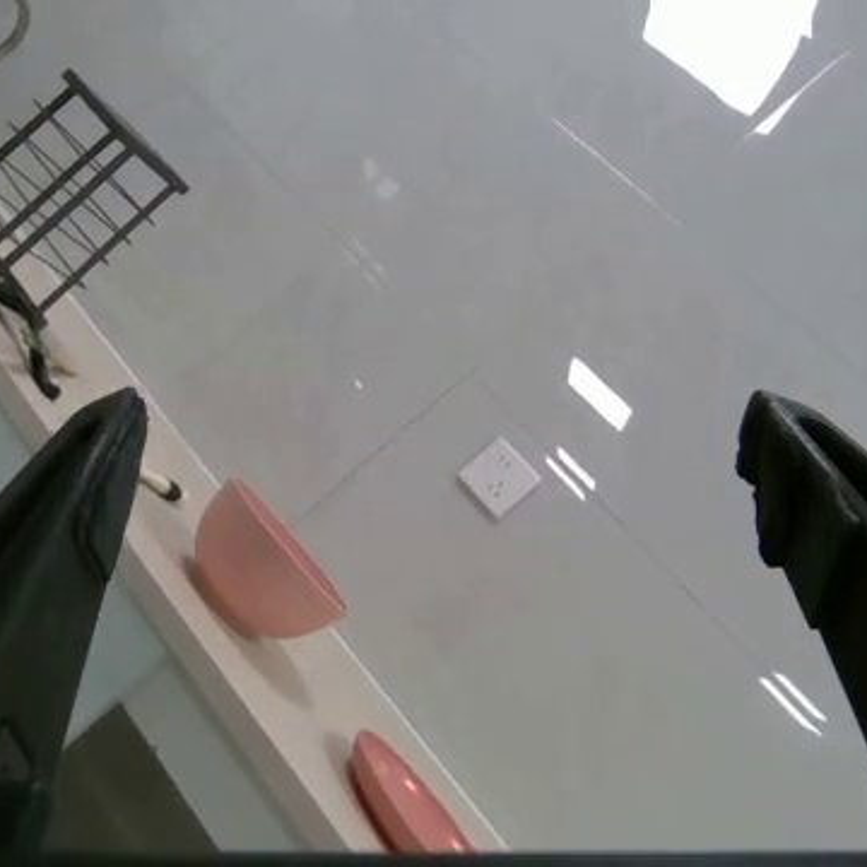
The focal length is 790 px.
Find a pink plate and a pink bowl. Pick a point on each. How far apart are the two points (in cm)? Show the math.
Pink plate: at (379, 759), depth ≈ 59.0 cm
Pink bowl: at (261, 579), depth ≈ 56.7 cm
Offset across the image ≈ 16.4 cm
Depth offset = 59.0 − 56.7 = 2.3 cm
Straight-line distance = √(offset across the image² + depth offset²) = √(16.4² + 2.3²) = 16.6 cm
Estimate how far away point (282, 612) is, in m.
0.574
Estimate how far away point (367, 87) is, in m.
1.357
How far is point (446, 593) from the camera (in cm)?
107.5
